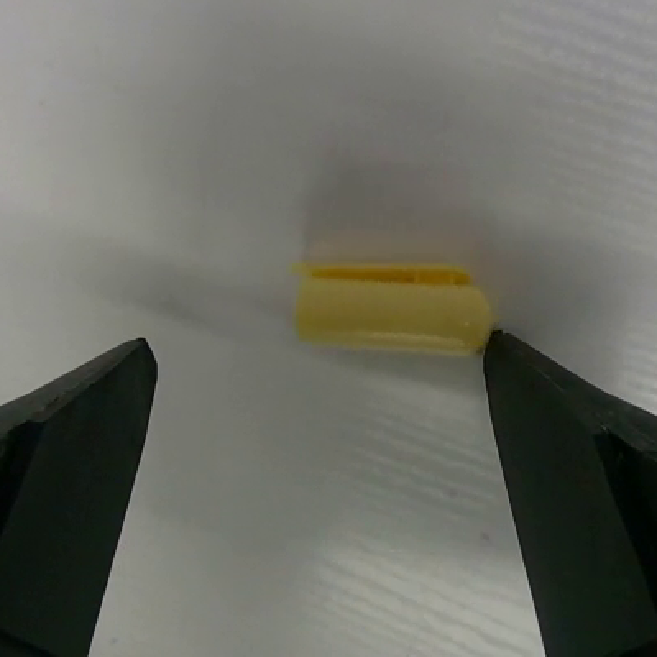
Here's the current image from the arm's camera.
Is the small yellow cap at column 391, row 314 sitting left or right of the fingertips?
Right for the small yellow cap at column 391, row 314.
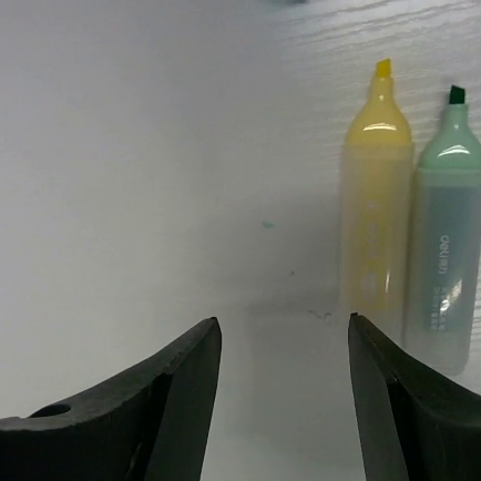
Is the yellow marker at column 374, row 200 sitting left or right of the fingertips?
Right for the yellow marker at column 374, row 200.
